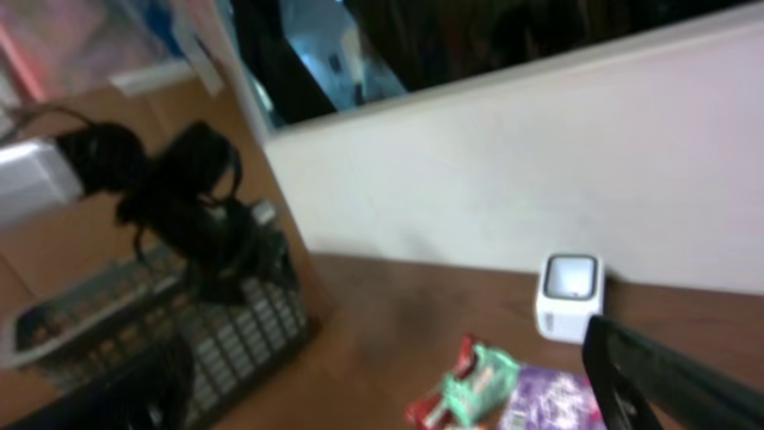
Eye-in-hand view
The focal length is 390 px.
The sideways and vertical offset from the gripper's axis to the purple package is 7.5 inches to the right and 11.4 inches down.
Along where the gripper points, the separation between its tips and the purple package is 8.9 inches.
